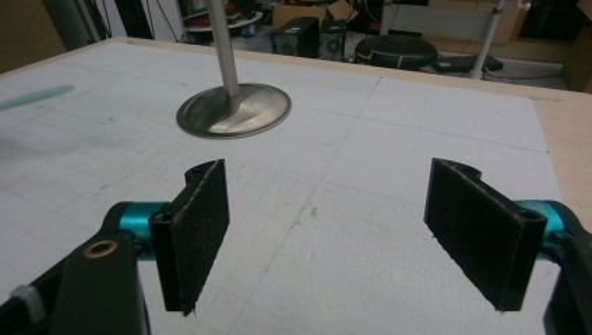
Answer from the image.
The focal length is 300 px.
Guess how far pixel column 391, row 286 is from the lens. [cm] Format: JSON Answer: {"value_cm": 19.9}
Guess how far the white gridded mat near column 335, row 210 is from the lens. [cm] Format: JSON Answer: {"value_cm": 25.3}
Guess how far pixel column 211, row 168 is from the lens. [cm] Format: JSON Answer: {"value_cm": 9.0}
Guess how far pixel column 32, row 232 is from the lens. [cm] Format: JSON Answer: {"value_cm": 24.5}
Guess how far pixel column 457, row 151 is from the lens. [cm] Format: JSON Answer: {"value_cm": 31.0}
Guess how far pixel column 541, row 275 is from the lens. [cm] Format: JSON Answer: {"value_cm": 20.1}
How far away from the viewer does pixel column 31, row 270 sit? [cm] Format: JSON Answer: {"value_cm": 21.7}
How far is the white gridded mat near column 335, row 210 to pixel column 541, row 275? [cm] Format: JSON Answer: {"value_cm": 14.5}
